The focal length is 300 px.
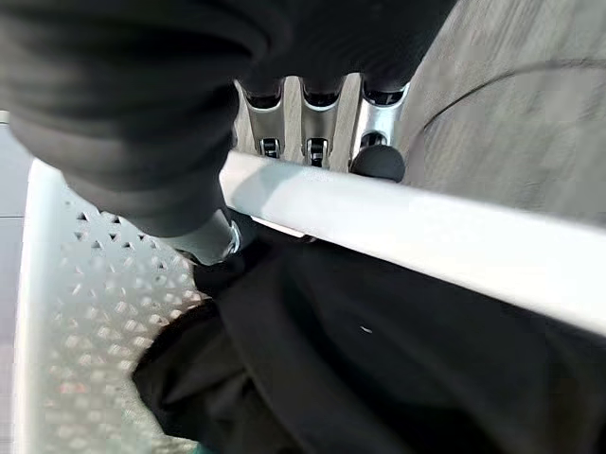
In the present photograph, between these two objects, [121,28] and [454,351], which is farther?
[454,351]

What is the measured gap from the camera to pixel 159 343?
0.529 ft

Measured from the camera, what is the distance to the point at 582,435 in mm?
77

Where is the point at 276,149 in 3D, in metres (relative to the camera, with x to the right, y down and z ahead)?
(-0.006, -0.048, 0.155)

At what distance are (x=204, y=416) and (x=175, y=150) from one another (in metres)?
0.124

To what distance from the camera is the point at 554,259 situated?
67 mm

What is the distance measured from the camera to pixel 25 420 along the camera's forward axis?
0.130m

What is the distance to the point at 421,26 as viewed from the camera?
6.7 centimetres

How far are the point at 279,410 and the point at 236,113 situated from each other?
0.290 feet

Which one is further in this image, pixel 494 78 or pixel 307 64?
pixel 494 78

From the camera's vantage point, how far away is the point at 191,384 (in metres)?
0.136

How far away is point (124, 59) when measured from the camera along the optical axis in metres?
0.042

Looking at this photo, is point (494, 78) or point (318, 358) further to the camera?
point (494, 78)

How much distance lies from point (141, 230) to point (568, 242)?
97 mm

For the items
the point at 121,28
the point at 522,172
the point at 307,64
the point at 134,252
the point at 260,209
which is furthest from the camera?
the point at 522,172

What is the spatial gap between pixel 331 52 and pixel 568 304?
79 millimetres

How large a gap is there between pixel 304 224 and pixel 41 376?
135mm

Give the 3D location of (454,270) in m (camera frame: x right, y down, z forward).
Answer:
(0.042, 0.007, 0.075)

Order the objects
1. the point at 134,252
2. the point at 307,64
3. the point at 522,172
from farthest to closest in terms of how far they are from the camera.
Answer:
the point at 522,172 > the point at 134,252 > the point at 307,64

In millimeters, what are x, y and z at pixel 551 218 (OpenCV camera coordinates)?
(59, -5, 67)

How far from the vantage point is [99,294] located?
0.438 ft

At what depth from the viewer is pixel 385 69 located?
8.5cm

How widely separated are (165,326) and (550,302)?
0.535ft
